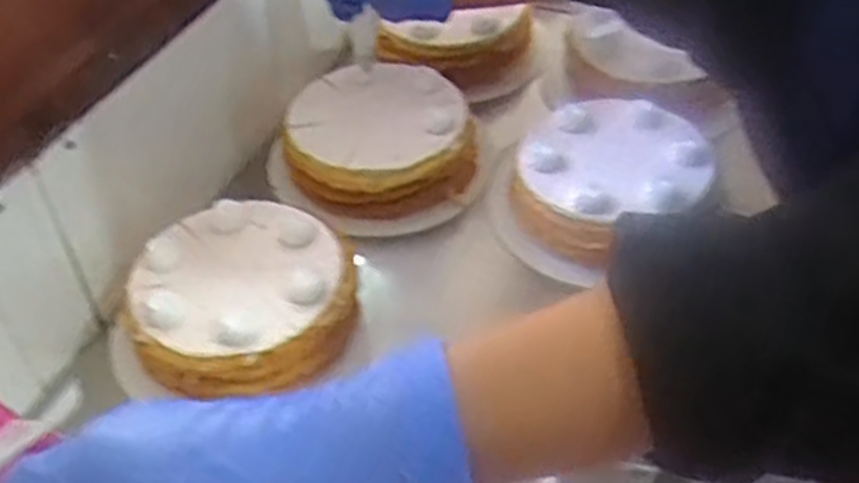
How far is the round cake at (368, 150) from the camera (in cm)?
83.0
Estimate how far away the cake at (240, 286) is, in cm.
68.2
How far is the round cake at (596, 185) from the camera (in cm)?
75.8
